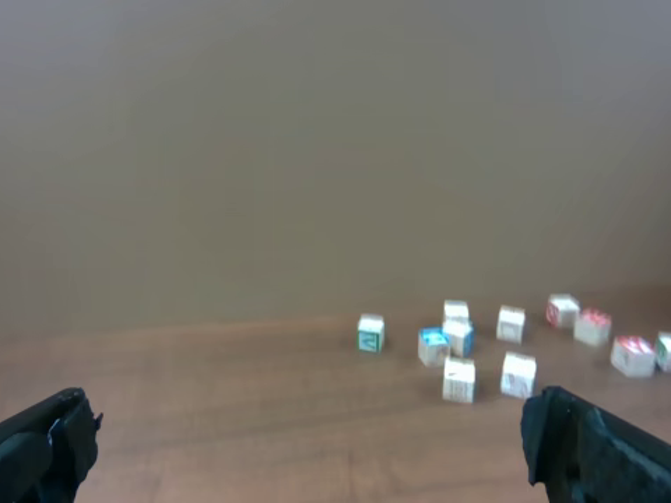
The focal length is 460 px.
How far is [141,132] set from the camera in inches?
21.48

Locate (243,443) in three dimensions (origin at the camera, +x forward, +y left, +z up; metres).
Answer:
(0.421, 0.087, -0.181)

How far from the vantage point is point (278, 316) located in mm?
664

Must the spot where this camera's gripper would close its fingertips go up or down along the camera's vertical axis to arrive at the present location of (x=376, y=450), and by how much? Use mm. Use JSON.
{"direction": "down", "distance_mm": 149}

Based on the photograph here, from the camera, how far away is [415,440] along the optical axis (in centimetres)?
42.8

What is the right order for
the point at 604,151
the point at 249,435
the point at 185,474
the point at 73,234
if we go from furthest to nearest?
1. the point at 604,151
2. the point at 73,234
3. the point at 249,435
4. the point at 185,474

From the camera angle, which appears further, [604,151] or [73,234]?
[604,151]

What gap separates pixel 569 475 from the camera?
0.280 ft

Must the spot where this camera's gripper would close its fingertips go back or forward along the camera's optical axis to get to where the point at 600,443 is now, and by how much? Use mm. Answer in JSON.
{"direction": "back", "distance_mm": 19}

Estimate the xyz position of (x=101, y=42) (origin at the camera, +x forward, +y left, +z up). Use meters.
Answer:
(0.506, 0.269, 0.240)

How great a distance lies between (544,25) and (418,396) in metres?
0.491

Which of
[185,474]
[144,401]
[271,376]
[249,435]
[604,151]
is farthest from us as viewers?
[604,151]

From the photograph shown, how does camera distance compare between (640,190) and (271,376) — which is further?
(640,190)

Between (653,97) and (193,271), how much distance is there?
68.9cm

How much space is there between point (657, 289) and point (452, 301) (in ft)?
1.137

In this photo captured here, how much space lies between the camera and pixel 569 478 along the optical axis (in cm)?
8.5

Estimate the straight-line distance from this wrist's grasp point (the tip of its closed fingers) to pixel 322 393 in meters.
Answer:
0.419

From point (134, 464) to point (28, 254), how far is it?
1.106ft

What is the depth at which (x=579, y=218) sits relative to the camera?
69.9 centimetres

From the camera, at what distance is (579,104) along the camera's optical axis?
2.087 feet

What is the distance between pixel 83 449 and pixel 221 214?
0.526 m

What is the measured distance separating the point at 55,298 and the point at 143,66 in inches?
12.95

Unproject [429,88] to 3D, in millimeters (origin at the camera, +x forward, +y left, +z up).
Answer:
(592, -121, 211)

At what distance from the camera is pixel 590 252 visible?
72.4 centimetres

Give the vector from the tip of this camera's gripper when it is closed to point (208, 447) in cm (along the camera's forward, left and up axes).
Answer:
(32.0, 11.3, -14.9)

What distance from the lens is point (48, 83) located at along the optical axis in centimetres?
51.0

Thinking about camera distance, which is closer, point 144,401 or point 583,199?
point 144,401
